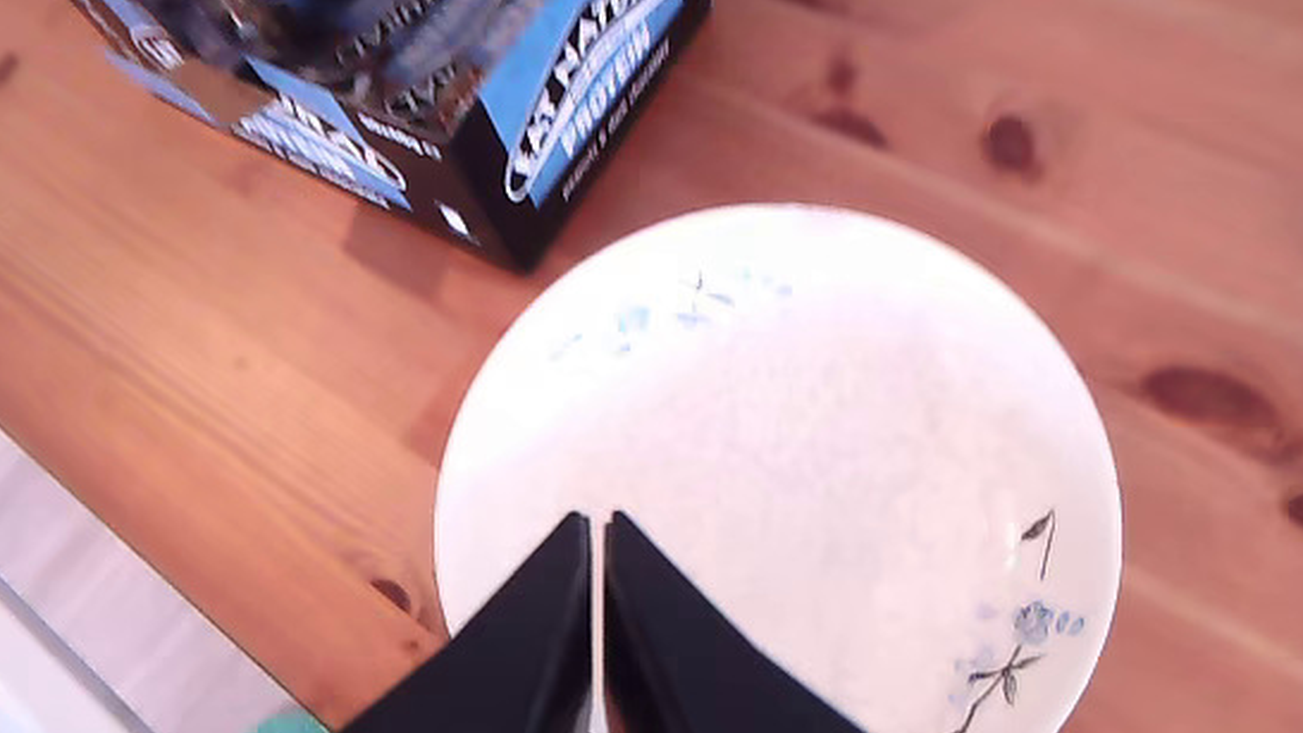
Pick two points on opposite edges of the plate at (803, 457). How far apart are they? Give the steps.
Real size ≈ 19.2 cm
Edges: (478, 374), (1120, 552)
Size in the image = sqrt((1120 - 478)^2 + (552 - 374)^2) = 666 px
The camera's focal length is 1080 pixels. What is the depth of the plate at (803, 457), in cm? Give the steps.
Distance = focal length * real size / size in the image = 1080 * 19.2 / 666 = 31.1 cm
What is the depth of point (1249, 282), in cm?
34.4
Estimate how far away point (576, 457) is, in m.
0.362
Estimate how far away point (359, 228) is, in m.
0.444
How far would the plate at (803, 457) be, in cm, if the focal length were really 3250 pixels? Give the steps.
Distance = focal length * real size / size in the image = 3250 * 19.2 / 666 = 93.7 cm
